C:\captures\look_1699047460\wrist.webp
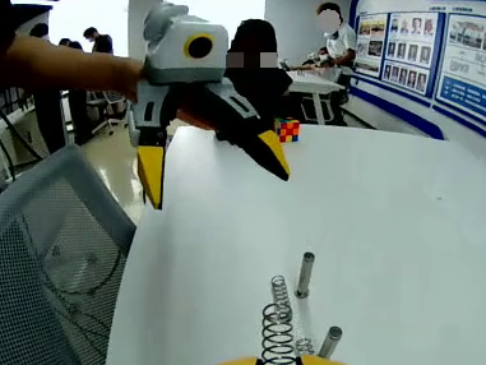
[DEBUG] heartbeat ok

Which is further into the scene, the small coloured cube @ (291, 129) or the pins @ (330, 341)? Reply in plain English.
The small coloured cube sits farther back.
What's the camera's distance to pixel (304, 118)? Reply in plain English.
Its depth is about 2.459m.
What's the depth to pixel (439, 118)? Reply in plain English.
Roughly 2.263m.
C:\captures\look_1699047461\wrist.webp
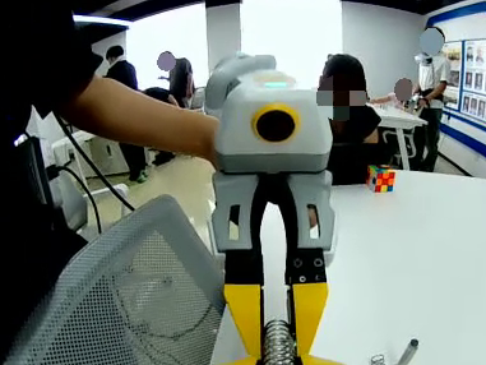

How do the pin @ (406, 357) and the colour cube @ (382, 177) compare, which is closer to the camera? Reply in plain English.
I'd say the pin.
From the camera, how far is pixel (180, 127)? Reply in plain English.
That's 0.279m.
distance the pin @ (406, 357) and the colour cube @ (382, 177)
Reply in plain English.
The distance is about 0.502m.
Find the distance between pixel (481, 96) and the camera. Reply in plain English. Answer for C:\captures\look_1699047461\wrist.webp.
Somewhere near 2.202m.
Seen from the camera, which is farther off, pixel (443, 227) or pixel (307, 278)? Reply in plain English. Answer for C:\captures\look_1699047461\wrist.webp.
Pixel (443, 227) is the farther one.
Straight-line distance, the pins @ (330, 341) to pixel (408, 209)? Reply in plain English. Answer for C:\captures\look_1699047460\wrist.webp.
Roughly 0.365m.
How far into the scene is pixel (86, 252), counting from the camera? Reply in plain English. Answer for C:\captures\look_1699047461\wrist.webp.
0.241m or so.
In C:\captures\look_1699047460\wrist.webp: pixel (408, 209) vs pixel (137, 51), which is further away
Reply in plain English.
Pixel (137, 51) sits farther back.
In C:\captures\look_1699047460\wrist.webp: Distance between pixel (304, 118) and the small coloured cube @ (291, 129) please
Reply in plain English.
Around 1.872m, point to point.
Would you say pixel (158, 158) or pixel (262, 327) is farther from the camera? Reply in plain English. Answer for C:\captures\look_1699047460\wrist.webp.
Looks like pixel (262, 327).
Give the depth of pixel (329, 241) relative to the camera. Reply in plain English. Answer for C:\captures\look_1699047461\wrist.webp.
I'd say 0.155m.
